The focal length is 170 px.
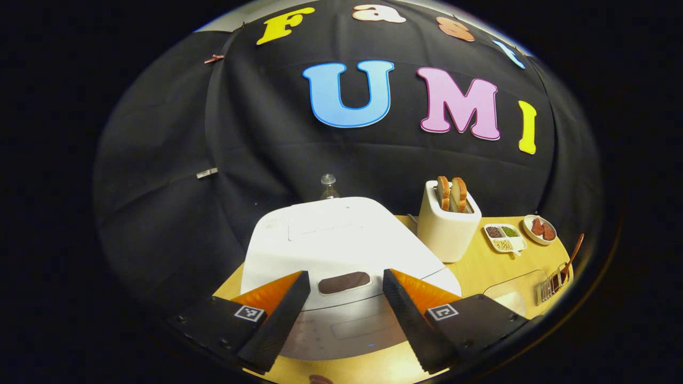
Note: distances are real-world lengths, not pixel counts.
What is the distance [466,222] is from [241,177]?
834 mm

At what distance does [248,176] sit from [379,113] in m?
0.610

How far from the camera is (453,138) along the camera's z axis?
48.2 cm

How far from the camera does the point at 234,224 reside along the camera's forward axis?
0.746 metres

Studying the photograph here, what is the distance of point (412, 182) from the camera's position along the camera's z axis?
1.924ft

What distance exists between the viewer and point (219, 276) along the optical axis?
25.29 inches

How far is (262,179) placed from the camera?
683 millimetres

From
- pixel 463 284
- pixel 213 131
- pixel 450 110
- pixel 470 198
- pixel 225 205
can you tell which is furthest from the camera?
pixel 225 205

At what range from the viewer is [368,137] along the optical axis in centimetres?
54.2

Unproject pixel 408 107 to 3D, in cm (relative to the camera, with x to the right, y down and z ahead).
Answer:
(21.8, -33.4, 46.9)

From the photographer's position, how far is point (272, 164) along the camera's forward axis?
2.096 ft

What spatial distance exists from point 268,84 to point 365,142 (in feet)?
1.546

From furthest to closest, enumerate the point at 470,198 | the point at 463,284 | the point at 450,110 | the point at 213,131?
the point at 213,131 > the point at 450,110 > the point at 470,198 > the point at 463,284

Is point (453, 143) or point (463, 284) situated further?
point (453, 143)

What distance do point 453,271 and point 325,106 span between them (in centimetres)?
68.4

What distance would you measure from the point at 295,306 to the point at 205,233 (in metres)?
0.800

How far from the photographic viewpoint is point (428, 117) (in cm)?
47.1

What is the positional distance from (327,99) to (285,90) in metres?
0.172

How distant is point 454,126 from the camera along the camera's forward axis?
46.2 cm

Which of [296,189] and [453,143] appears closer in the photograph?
[453,143]

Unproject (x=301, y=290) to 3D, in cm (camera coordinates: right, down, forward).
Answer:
(-3.6, 9.5, 12.5)

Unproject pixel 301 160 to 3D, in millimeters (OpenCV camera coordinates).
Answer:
(-155, -151, 614)

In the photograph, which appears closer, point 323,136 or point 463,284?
point 463,284
